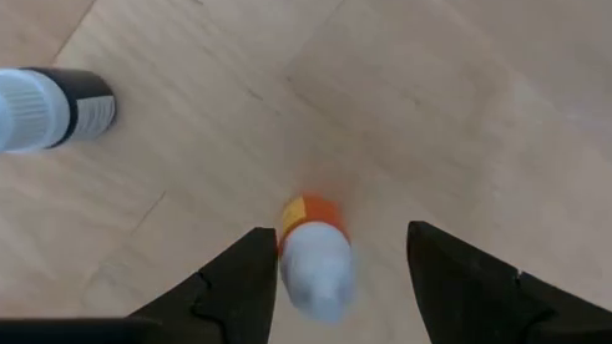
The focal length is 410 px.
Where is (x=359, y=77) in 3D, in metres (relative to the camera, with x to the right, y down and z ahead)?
(0.015, -0.027, 0.114)

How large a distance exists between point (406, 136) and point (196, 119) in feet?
0.20

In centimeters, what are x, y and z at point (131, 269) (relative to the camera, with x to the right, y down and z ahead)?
(-5.4, 3.0, 12.4)

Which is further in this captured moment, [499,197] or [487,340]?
[499,197]

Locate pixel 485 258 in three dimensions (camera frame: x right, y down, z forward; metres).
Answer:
(0.037, 0.018, 0.082)

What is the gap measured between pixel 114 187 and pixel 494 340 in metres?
0.10

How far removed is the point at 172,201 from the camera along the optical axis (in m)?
0.12

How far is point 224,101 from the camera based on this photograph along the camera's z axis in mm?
114

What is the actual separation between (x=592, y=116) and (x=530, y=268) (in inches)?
1.98

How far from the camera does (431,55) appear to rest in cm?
11.4

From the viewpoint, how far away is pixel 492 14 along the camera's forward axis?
112mm

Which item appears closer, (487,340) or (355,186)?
(487,340)

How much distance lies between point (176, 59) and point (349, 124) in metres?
0.05

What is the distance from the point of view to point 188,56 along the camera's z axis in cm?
11.1

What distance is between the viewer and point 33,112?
7.7 cm

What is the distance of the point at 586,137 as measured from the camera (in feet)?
0.39

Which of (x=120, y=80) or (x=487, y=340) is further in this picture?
(x=120, y=80)

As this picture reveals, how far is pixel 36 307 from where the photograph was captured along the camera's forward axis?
125mm

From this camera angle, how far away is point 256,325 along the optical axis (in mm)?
78

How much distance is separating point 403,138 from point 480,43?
0.113 ft
